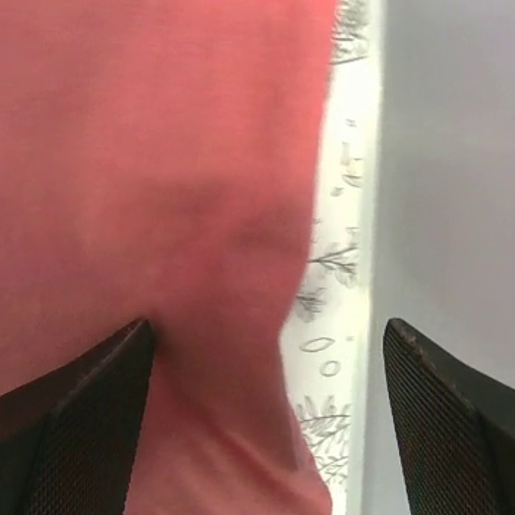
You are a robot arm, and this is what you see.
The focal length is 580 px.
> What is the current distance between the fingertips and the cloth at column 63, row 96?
Approximately 3 inches
